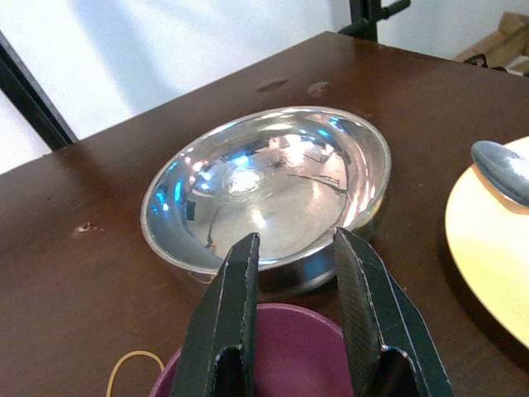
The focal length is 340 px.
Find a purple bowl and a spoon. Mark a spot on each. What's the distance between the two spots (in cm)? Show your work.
Purple bowl: pixel (312, 342), depth ~ 16.6 cm
Spoon: pixel (502, 165), depth ~ 24.2 cm
Difference in the image plane ~ 17.5 cm
Depth difference = 24.2 - 16.6 = 7.6 cm
Distance = sqrt(difference in the image plane**2 + depth difference**2) = sqrt(17.5**2 + 7.6**2) = 19.1 cm
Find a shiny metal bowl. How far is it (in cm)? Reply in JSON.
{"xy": [289, 174], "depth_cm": 29.4}
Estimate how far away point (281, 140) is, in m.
0.294
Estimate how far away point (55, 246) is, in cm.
36.6
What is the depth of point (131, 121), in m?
0.578
